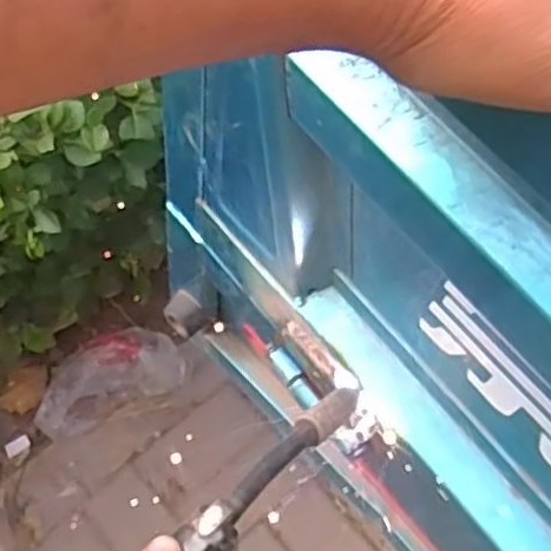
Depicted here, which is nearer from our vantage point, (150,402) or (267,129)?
(267,129)

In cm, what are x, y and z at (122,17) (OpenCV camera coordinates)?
(-2.9, -4.9, 14.6)

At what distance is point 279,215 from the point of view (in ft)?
1.491

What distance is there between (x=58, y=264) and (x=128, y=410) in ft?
1.190

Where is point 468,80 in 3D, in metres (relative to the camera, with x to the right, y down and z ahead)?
(0.051, -0.051, 0.209)

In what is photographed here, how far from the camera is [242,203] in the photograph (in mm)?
478

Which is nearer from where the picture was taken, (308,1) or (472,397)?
(308,1)

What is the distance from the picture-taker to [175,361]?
1176mm

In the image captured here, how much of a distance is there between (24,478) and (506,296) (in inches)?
39.09

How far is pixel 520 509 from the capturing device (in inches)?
17.63

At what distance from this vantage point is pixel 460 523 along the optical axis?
1.862 ft

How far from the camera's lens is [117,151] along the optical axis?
32.30 inches

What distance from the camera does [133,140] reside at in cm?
81.9

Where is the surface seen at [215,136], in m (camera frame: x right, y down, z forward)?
(-0.035, -0.080, 0.446)

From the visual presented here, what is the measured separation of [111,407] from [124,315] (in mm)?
155

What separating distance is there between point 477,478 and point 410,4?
332 millimetres

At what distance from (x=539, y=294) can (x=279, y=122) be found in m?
0.166

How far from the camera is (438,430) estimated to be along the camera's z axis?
46.7 centimetres

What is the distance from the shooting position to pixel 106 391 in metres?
1.165

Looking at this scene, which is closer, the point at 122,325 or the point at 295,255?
the point at 295,255

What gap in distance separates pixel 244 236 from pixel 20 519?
0.810 metres

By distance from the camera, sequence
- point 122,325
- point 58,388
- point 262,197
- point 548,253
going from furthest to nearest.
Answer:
point 122,325 → point 58,388 → point 262,197 → point 548,253

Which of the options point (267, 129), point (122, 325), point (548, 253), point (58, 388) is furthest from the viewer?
point (122, 325)
